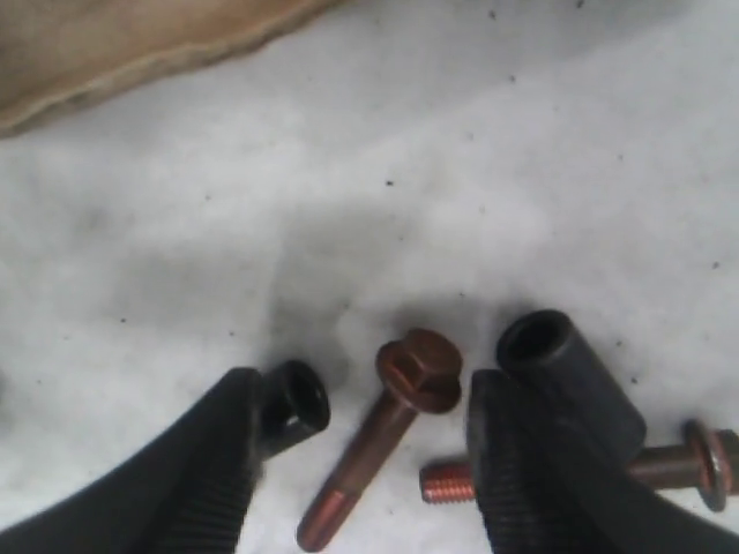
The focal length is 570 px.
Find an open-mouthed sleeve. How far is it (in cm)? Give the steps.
Position in the image: (572, 374)
Edges: (513, 324), (644, 437)
Size in pixels = √((644 − 513)² + (437 − 324)²) = 173 px
True size ≈ 3.8 cm
Distance from the camera = focal length × true size / size in pixels = 570 × 3.8 / 173 = 12.5 cm
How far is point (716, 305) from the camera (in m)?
0.131
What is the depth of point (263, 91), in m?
0.112
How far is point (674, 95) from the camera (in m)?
0.112
